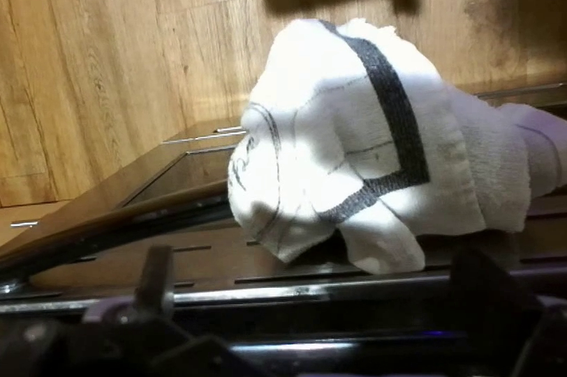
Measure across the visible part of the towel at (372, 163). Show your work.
Physical span ≈ 14.9 cm
Edge pixels: (250, 97), (494, 229)
Span in pixels = √((494 - 250)² + (229 - 97)²) = 277 px
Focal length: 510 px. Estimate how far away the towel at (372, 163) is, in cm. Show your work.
Distance = focal length · physical span / span in pixels = 510 · 14.9 / 277 = 27.4 cm
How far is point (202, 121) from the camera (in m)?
1.19
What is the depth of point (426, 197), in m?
0.26
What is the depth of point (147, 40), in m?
1.13
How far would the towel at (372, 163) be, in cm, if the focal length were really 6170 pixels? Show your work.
Distance = focal length · physical span / span in pixels = 6170 · 14.9 / 277 = 331.9 cm
